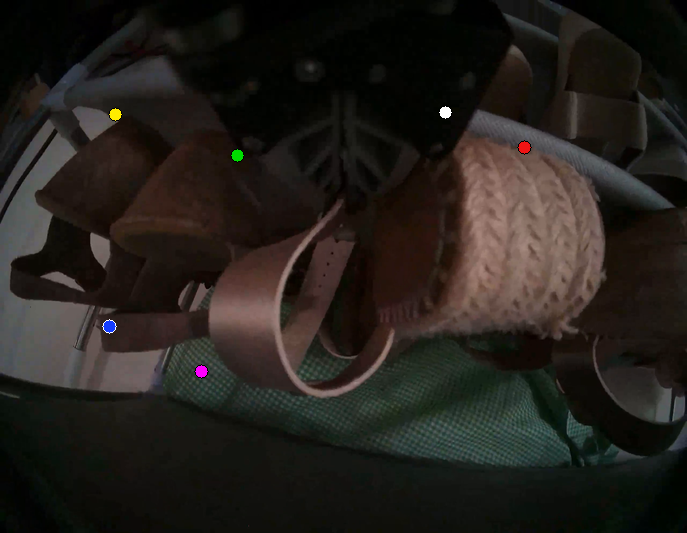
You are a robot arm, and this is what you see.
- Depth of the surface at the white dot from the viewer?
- 6.4 cm
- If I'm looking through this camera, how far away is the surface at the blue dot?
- 9.4 cm
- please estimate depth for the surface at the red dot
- 8.5 cm
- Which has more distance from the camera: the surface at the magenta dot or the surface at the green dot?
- the surface at the magenta dot
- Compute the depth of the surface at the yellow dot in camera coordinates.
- 11.4 cm
